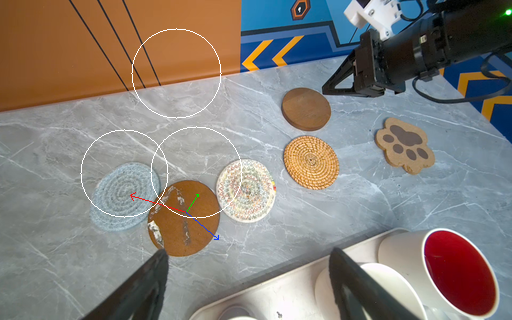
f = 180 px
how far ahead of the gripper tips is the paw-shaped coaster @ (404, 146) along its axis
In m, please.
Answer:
0.280 m along the approach axis.
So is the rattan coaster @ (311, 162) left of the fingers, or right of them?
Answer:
right
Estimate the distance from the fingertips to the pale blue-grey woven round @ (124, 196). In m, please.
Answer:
0.286 m in a straight line.
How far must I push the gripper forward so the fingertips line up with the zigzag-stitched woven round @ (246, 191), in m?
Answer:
0.193 m along the approach axis.
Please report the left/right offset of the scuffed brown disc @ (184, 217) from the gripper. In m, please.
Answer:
Should be 0.100 m to the left.
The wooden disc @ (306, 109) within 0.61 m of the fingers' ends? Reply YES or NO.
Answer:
YES
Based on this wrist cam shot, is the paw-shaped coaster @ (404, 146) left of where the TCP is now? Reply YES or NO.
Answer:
NO
